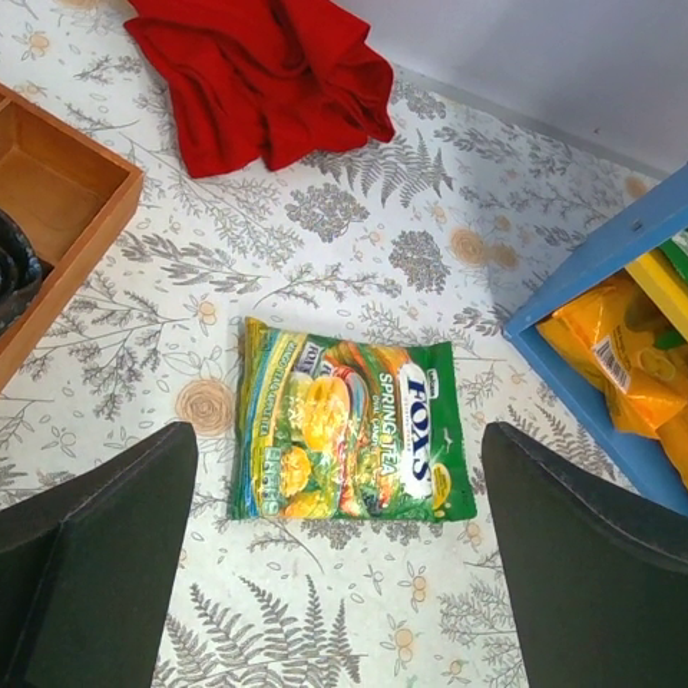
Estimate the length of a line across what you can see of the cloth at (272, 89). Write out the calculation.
Real span ≈ 18.6 cm
Opposite edges: (168, 89), (392, 89)
Apparent span = 392 - 168 = 224 px
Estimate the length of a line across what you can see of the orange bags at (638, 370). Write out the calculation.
Real span ≈ 12.4 cm
Opposite edges: (578, 297), (676, 415)
Apparent span = sqrt((676 - 578)^2 + (415 - 297)^2) = 153 px
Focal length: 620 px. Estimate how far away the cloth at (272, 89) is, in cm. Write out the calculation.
Depth = focal length * real span / apparent span = 620 * 18.6 / 224 = 51.5 cm
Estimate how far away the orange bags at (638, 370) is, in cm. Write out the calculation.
Depth = focal length * real span / apparent span = 620 * 12.4 / 153 = 50.2 cm
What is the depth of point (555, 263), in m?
0.606
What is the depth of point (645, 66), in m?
0.635
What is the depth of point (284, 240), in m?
0.479
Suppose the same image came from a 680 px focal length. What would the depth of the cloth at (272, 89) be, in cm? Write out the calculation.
Depth = focal length * real span / apparent span = 680 * 18.6 / 224 = 56.5 cm
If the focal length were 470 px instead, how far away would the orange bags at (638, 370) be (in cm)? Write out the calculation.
Depth = focal length * real span / apparent span = 470 * 12.4 / 153 = 38.1 cm
